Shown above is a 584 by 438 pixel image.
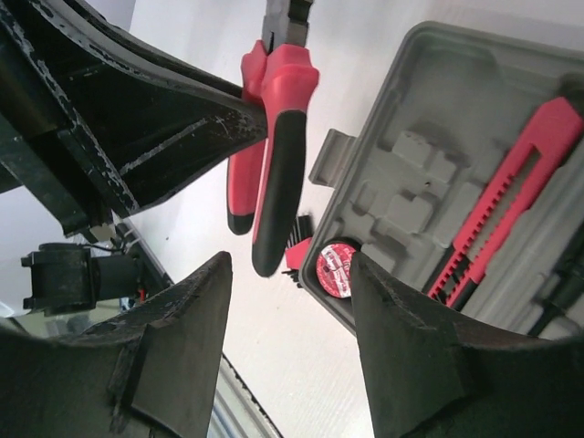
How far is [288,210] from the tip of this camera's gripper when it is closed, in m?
0.02

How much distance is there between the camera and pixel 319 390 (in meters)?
0.30

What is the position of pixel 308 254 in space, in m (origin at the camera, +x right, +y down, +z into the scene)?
(0.011, 0.028, 0.279)

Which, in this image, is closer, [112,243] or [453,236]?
[453,236]

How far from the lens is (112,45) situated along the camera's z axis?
122 mm

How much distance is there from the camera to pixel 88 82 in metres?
0.12

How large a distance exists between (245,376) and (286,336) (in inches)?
3.16

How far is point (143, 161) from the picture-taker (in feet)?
0.49

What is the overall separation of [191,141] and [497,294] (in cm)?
17.5

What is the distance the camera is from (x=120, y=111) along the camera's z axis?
5.44 inches

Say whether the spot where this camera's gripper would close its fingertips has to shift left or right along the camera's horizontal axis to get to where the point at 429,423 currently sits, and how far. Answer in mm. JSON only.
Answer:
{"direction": "right", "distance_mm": 29}

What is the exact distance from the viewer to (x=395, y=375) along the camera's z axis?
0.08 metres

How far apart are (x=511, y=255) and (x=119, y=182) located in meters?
0.19

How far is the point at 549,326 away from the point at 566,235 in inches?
1.81

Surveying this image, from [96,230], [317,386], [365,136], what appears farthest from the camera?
[317,386]

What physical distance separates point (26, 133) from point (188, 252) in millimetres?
342

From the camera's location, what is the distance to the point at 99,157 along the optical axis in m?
0.13

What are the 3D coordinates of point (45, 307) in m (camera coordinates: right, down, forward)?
(-0.283, 0.100, 0.400)

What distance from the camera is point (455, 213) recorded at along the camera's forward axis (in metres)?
0.21

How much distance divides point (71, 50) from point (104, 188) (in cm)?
5.0

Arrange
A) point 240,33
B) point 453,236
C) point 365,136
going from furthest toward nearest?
point 240,33 > point 365,136 > point 453,236

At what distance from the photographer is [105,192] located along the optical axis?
14.2cm

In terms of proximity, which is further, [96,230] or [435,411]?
[96,230]

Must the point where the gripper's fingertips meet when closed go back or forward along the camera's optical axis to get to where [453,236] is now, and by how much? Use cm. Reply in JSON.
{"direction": "forward", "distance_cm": 5.8}

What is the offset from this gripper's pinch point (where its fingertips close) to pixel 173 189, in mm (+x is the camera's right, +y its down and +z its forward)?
(-54, -30, 13)

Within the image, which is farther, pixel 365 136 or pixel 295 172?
pixel 365 136

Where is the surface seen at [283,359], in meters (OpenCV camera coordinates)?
(-0.011, 0.130, 0.330)
